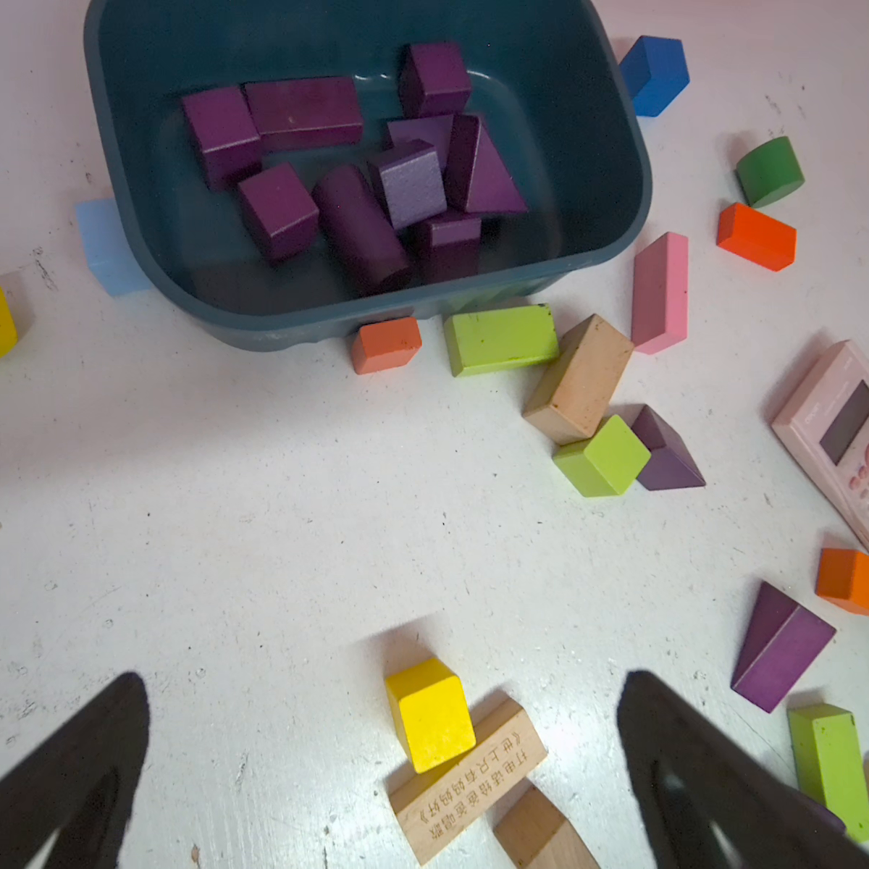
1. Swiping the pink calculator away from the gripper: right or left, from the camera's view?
right
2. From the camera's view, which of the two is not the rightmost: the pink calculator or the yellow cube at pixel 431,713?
the yellow cube
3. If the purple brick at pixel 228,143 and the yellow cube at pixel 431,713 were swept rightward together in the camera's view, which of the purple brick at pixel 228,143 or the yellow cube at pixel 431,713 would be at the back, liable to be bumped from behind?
the purple brick
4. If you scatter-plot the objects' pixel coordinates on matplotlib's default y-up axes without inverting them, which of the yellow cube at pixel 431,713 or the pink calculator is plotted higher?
the yellow cube
